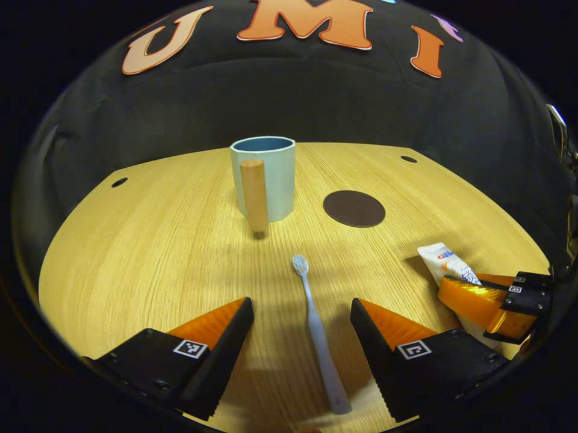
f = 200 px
Q1. I want to know how far the surface at (x=328, y=352) is from the camera.
A1. 11.5 cm

Q2. Depth of the surface at (x=384, y=256) from the viewer?
A2. 19.7 cm

Q3. How far is the surface at (x=164, y=231) from the surface at (x=443, y=274)?
A3. 34.7 cm

